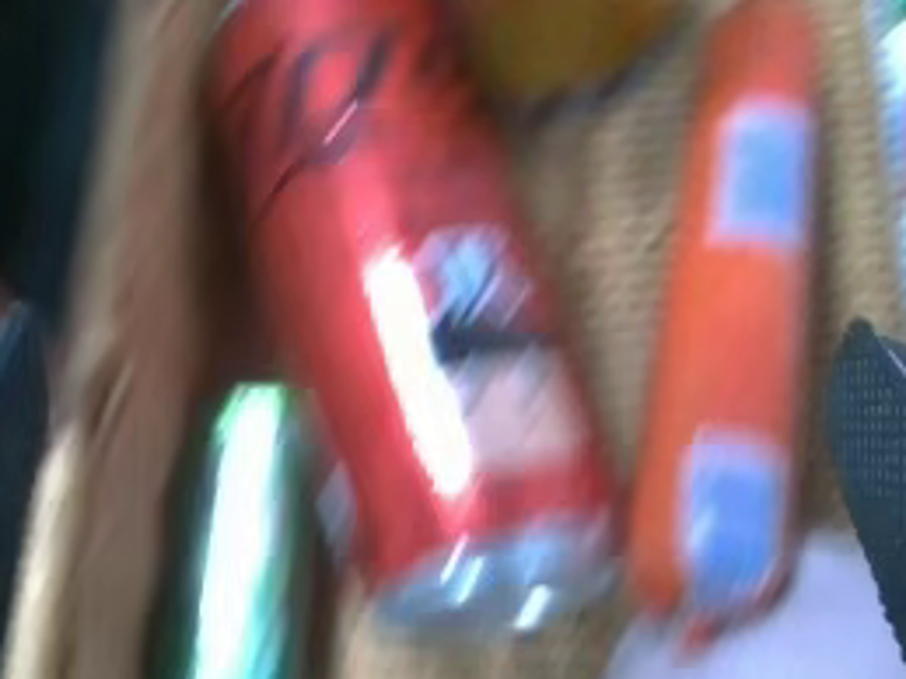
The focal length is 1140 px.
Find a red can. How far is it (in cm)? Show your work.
Position in the image: (407, 299)
Edges: (277, 329), (526, 245)
Size in pixels = sqrt((526 - 277)^2 + (329 - 245)^2) = 263 px
Actual size: about 5.4 cm
Depth = focal length * actual size / size in pixels = 1140 * 5.4 / 263 = 23.4 cm
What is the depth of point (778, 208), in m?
0.24
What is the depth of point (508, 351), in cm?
21.9
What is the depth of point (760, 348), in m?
0.22
